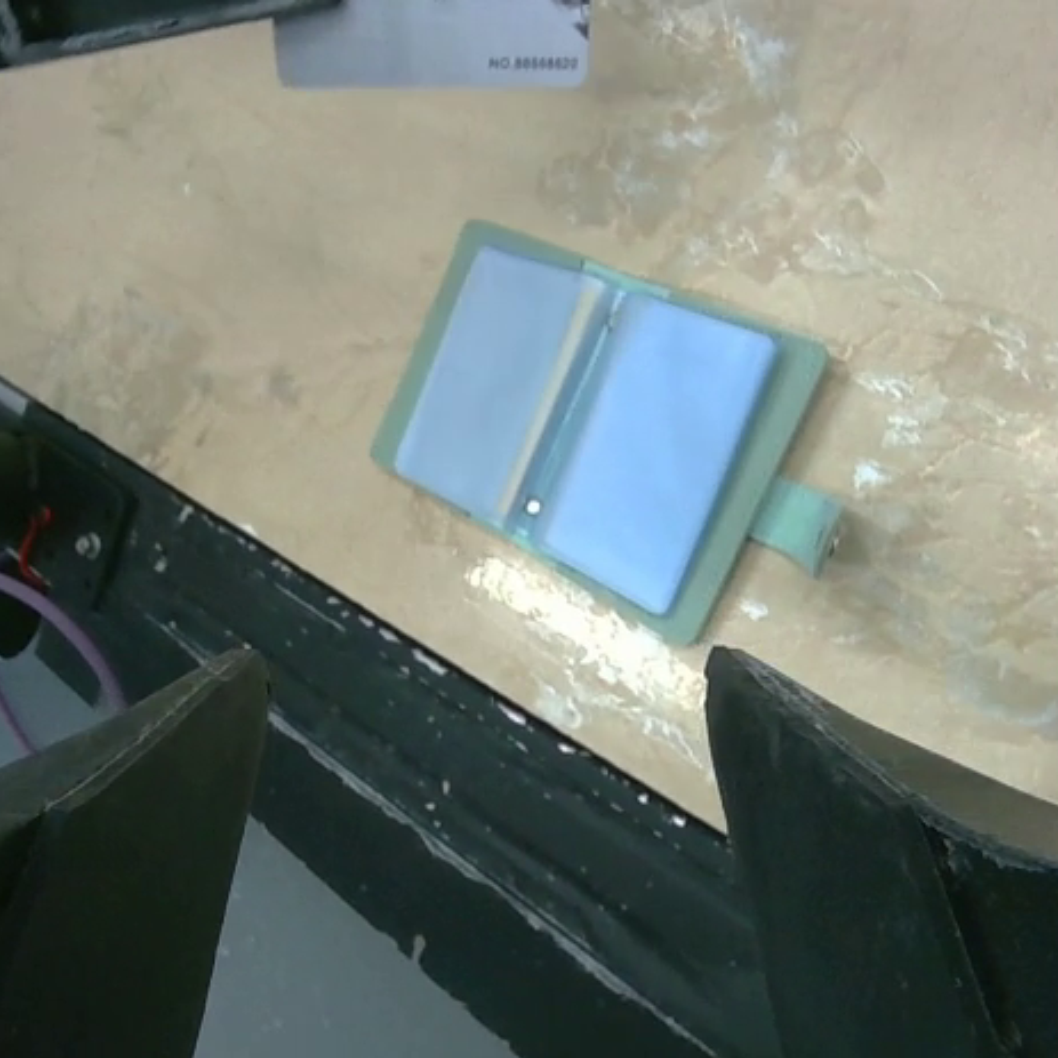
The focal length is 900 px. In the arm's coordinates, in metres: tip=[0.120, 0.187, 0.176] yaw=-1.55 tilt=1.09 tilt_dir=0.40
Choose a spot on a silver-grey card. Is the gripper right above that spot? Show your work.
Silver-grey card: at (366, 44)
Spot straight below the gripper: (781, 658)
Offset right in the picture ≈ -0.066 m
Offset up in the picture ≈ 0.160 m
Picture right, in the arm's axes = (cos(yaw), sin(yaw)) = (cos(-1.55), sin(-1.55)) = (0.021, -1.000)
Picture up, in the arm's axes = (-sin(yaw), cos(yaw)) = (1.000, 0.021)
Move = offset right × picture right + offset up × picture up = -0.066 × (0.021, -1.000) + 0.160 × (1.000, 0.021) = (0.159, 0.069) m
Goal = tip + move = (0.120, 0.187) + (0.159, 0.069) = (0.279, 0.256) m
Distance to move = √(0.159² + 0.069²) = 0.173 m
Lined up (within 0.02 m)? 0.173 ≥ 0.02, so no
